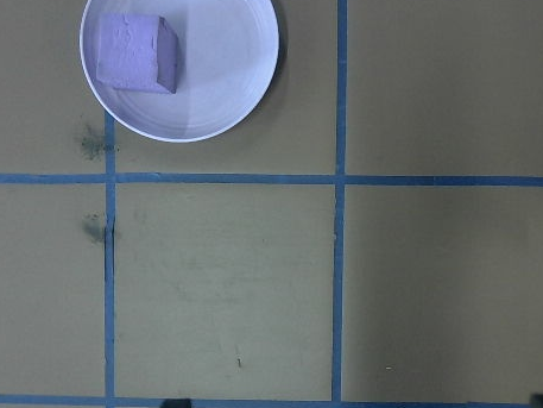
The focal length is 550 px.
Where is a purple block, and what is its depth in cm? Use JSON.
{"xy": [137, 43], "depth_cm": 50.8}
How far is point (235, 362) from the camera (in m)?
0.581
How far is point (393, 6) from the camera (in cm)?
56.5
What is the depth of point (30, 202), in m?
0.579
